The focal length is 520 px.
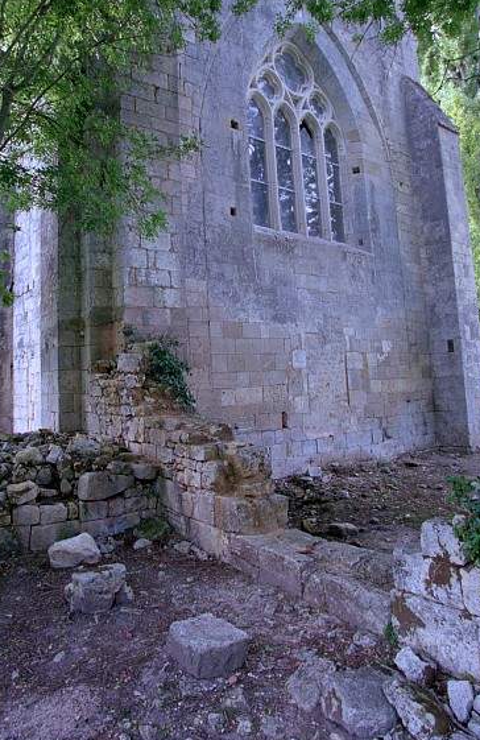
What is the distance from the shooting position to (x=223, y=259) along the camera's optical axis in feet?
24.5

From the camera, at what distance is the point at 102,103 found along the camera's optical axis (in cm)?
630

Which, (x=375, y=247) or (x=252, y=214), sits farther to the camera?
(x=375, y=247)

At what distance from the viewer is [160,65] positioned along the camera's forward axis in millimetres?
6766

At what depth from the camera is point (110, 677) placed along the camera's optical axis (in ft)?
9.95

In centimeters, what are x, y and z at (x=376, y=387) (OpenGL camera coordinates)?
(259, -28, -1018)

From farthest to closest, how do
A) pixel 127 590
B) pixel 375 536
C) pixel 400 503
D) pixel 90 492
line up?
pixel 400 503
pixel 375 536
pixel 90 492
pixel 127 590

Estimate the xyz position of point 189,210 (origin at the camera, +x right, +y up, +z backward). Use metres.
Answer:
(-0.72, 2.27, -7.06)

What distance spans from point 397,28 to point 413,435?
7.75 m

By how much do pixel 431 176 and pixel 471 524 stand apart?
1090 centimetres

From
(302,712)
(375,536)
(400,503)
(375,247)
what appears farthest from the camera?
(375,247)

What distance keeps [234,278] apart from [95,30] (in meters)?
3.78

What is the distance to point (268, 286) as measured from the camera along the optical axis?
26.6 ft

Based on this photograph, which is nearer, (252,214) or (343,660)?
(343,660)

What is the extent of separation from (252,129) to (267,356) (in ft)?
12.9

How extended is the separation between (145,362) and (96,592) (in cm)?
286

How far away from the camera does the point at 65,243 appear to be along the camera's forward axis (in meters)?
6.64

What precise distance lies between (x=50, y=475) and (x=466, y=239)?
420 inches

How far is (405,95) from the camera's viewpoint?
11738 mm

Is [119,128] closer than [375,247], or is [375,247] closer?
[119,128]

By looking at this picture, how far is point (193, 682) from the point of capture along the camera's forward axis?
2953 mm

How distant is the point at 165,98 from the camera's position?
22.3 feet

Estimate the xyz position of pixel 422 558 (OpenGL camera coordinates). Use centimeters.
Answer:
(91, -92, -279)
